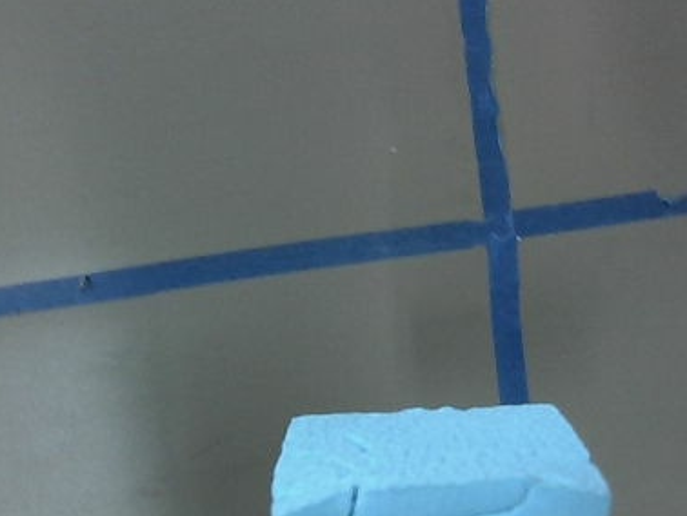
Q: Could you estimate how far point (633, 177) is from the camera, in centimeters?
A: It's 28.1 centimeters away.
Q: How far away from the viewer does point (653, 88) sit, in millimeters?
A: Somewhere near 280 millimeters.
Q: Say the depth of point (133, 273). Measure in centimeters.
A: The depth is 28.3 centimeters.
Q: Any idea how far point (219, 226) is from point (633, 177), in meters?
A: About 0.139 meters, straight-line.
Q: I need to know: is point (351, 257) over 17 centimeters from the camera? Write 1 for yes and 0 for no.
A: 1
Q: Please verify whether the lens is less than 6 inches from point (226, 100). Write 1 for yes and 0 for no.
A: 0
